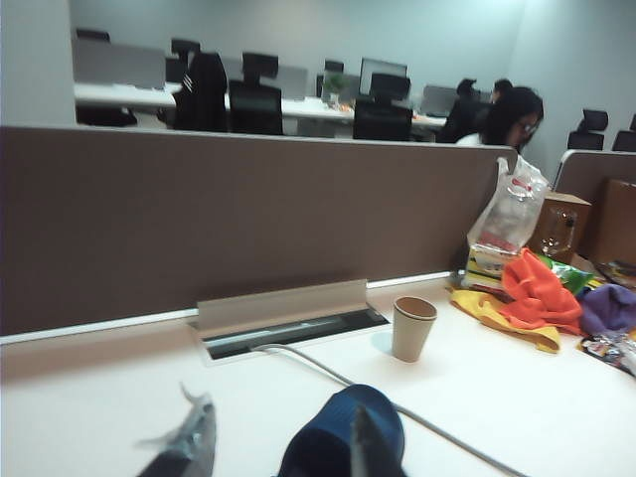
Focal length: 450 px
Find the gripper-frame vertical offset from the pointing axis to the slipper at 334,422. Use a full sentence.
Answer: Aligning the fingers with the slipper at 334,422, as seen in the wrist camera, takes a vertical move of 34.3 centimetres down.
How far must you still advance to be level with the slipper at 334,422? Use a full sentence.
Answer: In the gripper's forward direction, the gap from the tips to the slipper at 334,422 measures 27.7 centimetres.
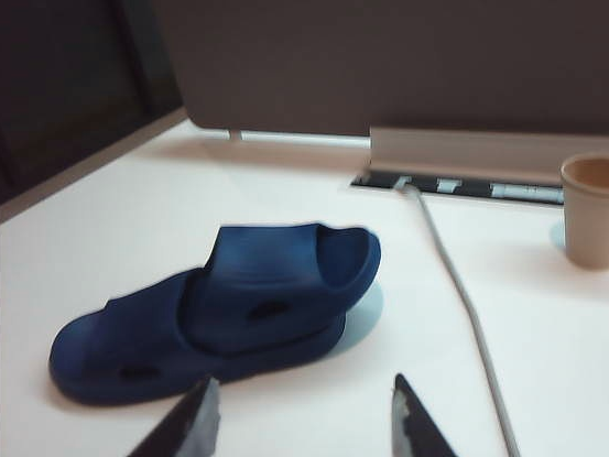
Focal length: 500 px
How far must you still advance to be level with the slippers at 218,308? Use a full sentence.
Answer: In the gripper's forward direction, the gap from the tips to the slippers at 218,308 measures 24.1 centimetres.
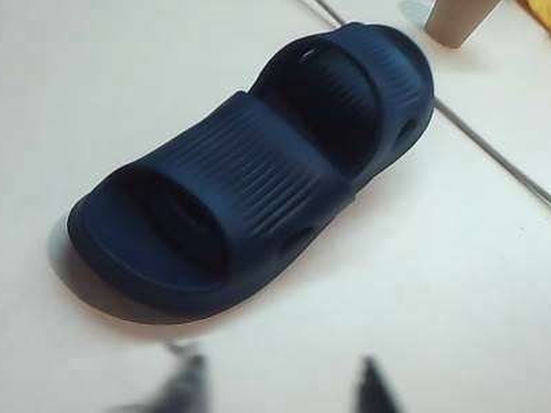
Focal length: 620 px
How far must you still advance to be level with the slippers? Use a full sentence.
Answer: In the gripper's forward direction, the gap from the tips to the slippers measures 26.4 centimetres.
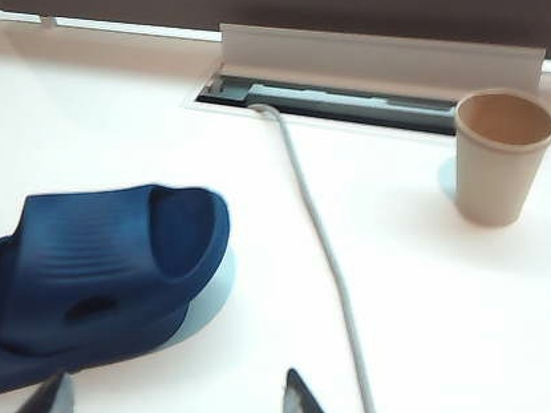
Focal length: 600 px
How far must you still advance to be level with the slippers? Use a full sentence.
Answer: In the gripper's forward direction, the gap from the tips to the slippers measures 23.4 centimetres.
